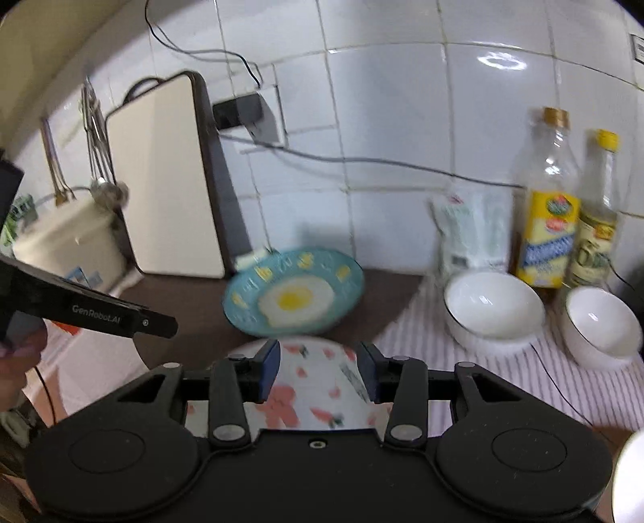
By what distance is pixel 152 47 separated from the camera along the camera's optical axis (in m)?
0.341

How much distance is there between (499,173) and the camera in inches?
12.94

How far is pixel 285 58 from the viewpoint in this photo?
0.324 meters

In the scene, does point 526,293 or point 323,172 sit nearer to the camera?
point 526,293

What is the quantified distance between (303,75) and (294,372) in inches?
14.68

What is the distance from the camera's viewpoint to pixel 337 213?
0.448m

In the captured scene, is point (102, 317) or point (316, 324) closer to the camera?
point (102, 317)

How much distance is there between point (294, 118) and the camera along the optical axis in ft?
1.238

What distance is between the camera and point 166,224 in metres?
0.498

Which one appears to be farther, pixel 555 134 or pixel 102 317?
pixel 555 134

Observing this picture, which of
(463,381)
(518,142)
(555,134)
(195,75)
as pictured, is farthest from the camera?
(195,75)

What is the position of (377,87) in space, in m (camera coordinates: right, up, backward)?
(0.074, 0.244, -0.319)

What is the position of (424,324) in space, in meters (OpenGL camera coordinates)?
(0.131, -0.056, -0.355)

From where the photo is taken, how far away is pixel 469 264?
1.182 feet

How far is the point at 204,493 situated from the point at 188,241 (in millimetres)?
515

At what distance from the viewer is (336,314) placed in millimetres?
368

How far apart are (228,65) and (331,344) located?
41.4 centimetres

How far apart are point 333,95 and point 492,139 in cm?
21.6

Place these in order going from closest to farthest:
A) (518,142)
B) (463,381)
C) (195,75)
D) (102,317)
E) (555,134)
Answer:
(463,381)
(102,317)
(555,134)
(518,142)
(195,75)

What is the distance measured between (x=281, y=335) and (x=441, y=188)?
0.288 meters

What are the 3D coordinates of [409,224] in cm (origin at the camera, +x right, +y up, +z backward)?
(13.2, 8.0, -42.0)

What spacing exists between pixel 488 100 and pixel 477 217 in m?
0.158

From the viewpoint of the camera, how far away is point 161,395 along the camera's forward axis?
0.069 metres
